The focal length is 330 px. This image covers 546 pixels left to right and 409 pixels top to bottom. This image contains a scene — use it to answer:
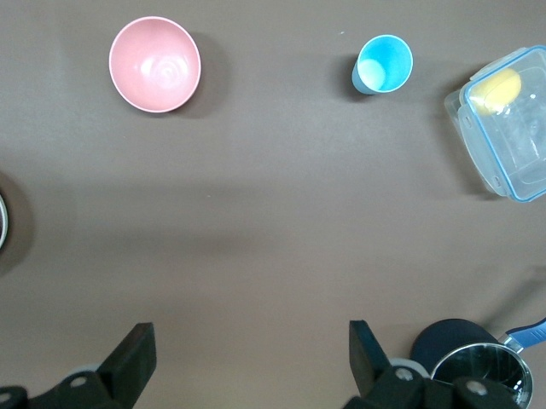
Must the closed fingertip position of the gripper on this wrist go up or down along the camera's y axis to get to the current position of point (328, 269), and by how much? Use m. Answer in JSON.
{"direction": "down", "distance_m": 0.053}

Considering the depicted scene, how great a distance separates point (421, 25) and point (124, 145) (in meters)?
0.519

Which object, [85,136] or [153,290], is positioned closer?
[85,136]

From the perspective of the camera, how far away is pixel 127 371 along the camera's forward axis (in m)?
0.121

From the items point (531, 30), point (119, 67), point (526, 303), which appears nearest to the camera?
point (119, 67)

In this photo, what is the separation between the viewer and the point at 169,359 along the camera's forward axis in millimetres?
614

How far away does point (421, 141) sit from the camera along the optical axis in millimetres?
550

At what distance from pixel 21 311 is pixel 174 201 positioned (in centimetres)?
35.5

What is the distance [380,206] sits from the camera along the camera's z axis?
567 millimetres

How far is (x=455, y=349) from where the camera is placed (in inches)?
20.81

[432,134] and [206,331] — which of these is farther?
[206,331]

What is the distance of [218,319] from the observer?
0.601 m

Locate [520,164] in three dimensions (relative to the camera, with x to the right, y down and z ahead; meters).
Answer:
(0.392, -0.065, 0.521)

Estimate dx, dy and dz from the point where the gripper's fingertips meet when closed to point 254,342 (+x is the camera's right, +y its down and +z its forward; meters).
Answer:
(-0.027, 0.192, 0.445)

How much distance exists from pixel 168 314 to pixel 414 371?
569 millimetres

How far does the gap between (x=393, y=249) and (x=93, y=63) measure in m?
0.591

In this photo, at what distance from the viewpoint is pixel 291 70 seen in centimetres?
53.2

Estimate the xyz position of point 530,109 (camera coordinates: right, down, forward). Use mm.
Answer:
(394, -149, 505)

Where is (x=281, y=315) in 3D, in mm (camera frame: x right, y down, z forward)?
(13, 200, 600)

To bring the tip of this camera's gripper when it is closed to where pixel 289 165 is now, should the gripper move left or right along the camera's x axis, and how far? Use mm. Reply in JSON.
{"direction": "right", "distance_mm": 35}

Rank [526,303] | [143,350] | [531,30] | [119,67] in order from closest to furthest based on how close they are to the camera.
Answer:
[143,350] → [119,67] → [531,30] → [526,303]

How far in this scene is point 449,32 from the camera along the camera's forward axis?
522 millimetres

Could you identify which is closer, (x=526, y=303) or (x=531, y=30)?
(x=531, y=30)

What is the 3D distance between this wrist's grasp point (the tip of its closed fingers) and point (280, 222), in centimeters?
40.9

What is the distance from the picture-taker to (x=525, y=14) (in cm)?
51.7

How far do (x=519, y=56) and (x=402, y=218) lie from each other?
11.36 inches

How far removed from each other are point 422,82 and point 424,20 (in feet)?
0.311
